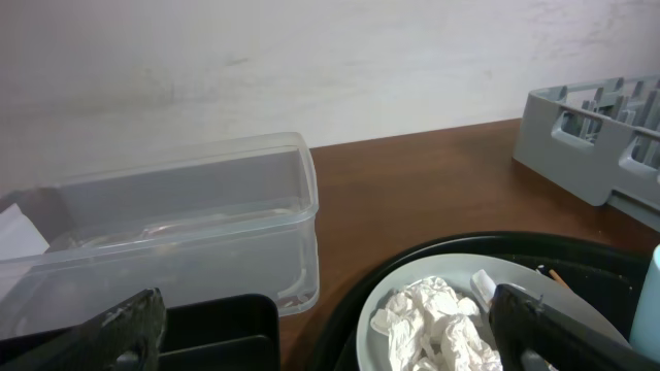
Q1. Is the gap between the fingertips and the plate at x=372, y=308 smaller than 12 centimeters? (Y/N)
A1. N.

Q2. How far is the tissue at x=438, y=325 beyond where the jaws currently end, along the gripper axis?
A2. Around 111 millimeters to go.

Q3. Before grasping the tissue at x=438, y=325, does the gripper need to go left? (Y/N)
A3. N.

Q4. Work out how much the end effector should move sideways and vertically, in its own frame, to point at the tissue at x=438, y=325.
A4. Shift 83 millimeters right and 134 millimeters down.

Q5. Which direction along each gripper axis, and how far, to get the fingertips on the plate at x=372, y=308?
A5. You'd move 36 millimeters right, 143 millimeters down and 136 millimeters forward.

